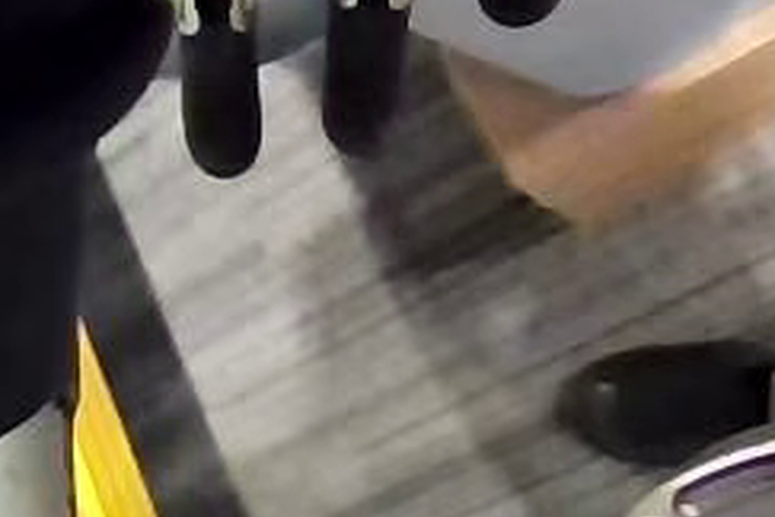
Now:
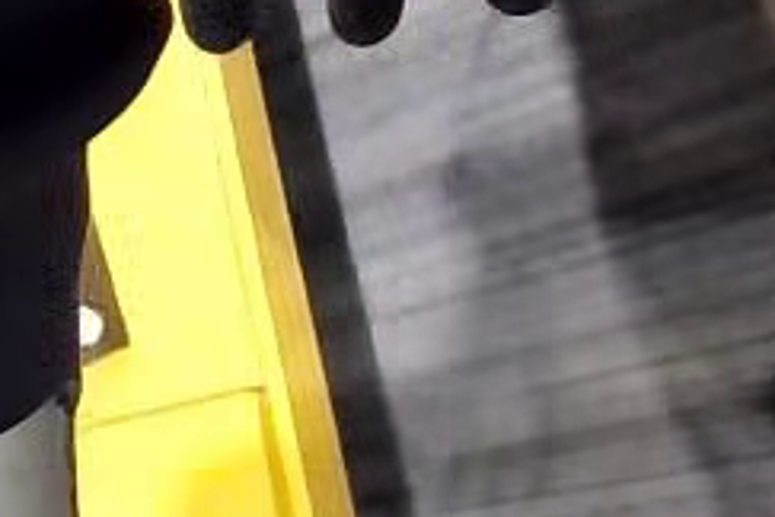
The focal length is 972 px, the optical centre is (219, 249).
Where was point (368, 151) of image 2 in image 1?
[175, 251]
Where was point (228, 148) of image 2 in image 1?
hidden
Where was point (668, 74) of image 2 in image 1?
[415, 142]
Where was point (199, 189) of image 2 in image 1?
out of view
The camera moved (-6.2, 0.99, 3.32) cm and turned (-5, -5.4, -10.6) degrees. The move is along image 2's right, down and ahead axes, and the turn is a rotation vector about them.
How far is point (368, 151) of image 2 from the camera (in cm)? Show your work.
Same point in image 1: (175, 251)
Lens distortion: small
Without the rotation = (175, 251) rotated by (5, 5.4, 10.6) degrees = (274, 167)
Disparity in x = 274 − 368 = -94 px
Pixels from centre = 274 − 219 = 55 px
Depth = (focal length × move right − pixels from centre × move ahead) ÷ disparity = (972 × (-6.2) − 55 × 3.32) ÷ (-94) = (-6026.4 − 182.6) ÷ (-94) = -6209 ÷ (-94) = 66.1 cm
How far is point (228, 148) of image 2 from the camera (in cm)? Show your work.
Same point in image 1: hidden, so can't triangulate
Depth ≈ 48.0 cm
